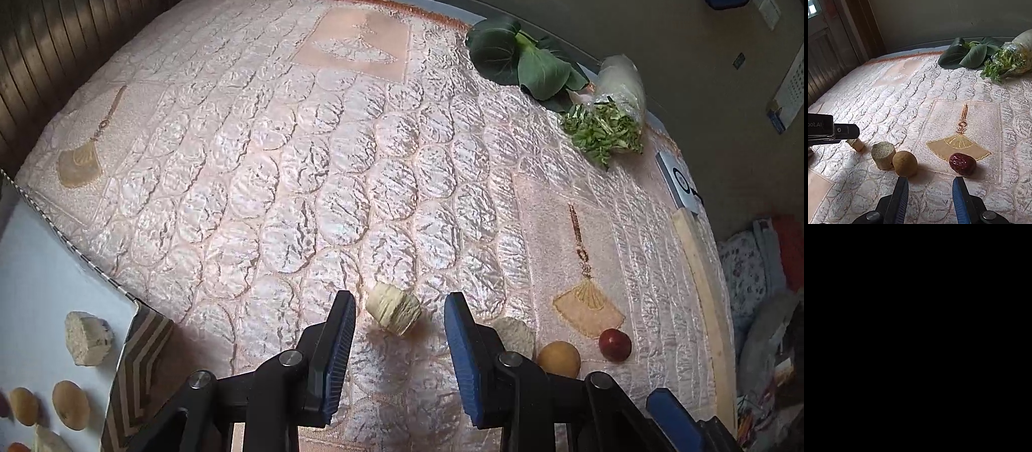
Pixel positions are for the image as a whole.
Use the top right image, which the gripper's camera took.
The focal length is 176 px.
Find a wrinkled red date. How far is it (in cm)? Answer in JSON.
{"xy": [962, 163], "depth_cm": 16.2}
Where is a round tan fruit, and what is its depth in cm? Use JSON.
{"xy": [905, 163], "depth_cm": 17.4}
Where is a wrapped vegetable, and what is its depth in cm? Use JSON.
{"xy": [1031, 50], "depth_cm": 24.0}
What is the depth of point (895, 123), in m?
0.27
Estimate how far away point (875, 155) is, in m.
0.20
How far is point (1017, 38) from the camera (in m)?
0.26
